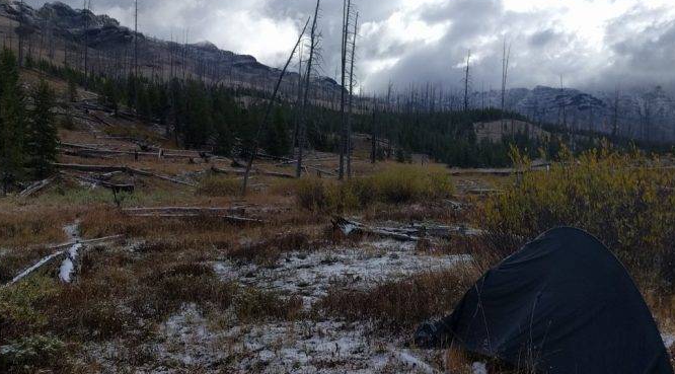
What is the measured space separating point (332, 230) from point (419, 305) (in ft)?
22.2

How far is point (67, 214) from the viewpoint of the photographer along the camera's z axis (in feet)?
56.4

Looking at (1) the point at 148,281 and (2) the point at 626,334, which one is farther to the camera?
(1) the point at 148,281

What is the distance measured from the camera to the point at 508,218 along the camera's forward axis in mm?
7576

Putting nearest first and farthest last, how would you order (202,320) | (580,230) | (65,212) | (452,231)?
(580,230) < (202,320) < (452,231) < (65,212)

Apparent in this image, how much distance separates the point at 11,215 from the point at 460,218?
14.5 m

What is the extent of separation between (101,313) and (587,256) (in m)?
5.84

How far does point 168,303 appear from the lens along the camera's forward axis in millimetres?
6901

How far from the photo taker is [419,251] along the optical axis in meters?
10.3

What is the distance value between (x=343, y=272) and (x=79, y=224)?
31.3ft

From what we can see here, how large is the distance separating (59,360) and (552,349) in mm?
4845

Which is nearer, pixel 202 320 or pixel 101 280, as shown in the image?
pixel 202 320

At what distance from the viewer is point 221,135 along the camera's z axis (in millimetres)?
53040

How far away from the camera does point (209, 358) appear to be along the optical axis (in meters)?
5.08

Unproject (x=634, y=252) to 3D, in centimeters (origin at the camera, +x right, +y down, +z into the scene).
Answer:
(442, 98, 637)

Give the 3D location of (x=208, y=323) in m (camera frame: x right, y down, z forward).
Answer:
(-1.59, 1.74, 6.13)

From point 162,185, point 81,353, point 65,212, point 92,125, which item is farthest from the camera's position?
point 92,125

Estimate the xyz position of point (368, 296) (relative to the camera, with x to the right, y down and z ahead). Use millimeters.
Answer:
(465, 1562, 6579)

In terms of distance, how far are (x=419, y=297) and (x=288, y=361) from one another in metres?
2.17

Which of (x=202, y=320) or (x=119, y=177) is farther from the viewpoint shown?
(x=119, y=177)

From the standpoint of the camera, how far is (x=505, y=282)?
463 centimetres

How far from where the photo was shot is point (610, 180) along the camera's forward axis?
6639mm

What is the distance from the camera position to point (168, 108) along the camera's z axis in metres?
62.9
